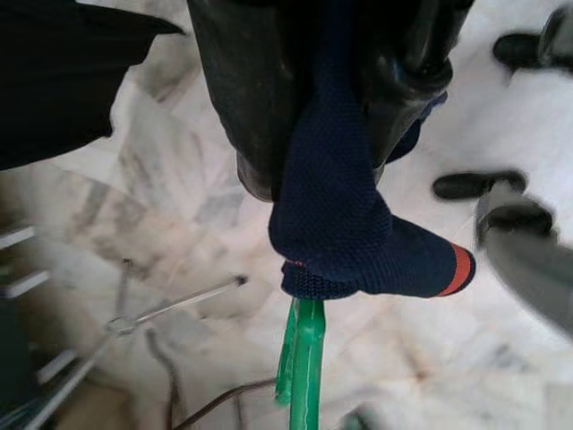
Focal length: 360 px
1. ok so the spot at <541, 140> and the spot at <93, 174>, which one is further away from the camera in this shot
Looks like the spot at <93, 174>.
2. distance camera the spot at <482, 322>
I'd estimate 93.6 centimeters.
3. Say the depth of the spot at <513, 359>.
94.5 centimeters.
